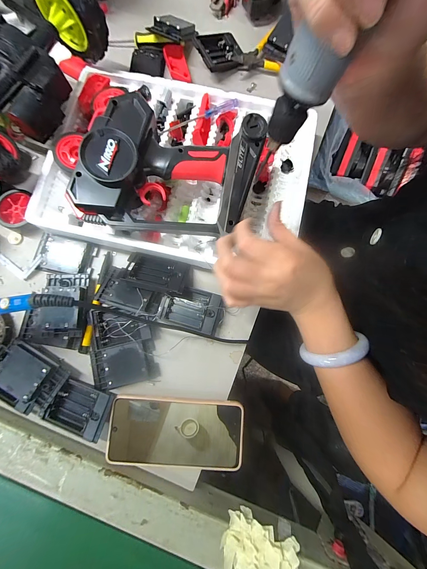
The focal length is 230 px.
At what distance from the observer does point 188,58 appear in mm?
386

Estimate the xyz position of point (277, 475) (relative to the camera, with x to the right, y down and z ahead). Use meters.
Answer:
(0.133, 0.399, 0.474)

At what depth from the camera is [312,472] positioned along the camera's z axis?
0.40m

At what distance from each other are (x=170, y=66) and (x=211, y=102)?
0.11 meters

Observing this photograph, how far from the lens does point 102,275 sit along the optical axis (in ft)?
1.02

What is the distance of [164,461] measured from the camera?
273mm

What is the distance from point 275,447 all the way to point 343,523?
26.4 centimetres

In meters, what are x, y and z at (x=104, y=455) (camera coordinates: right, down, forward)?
(-0.134, 0.209, 0.277)

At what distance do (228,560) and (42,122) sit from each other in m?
0.55

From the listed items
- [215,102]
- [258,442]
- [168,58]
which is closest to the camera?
[215,102]

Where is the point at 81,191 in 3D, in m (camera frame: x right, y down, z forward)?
(-0.136, -0.096, 0.235)

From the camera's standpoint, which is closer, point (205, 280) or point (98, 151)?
point (98, 151)

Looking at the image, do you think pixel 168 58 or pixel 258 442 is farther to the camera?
pixel 258 442

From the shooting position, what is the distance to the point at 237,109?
1.085 ft

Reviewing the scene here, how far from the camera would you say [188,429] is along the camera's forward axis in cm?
27.8

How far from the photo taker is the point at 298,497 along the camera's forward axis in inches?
16.31

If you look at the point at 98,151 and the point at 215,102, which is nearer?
the point at 98,151

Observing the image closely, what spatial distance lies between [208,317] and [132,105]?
25.7 cm

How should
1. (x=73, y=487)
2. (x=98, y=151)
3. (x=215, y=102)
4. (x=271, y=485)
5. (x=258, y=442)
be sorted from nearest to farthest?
(x=98, y=151)
(x=73, y=487)
(x=215, y=102)
(x=271, y=485)
(x=258, y=442)

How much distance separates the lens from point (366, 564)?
0.867 ft

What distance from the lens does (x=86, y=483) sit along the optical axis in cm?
26.0

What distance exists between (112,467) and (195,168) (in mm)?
364

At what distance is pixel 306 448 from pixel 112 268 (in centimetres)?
50.9
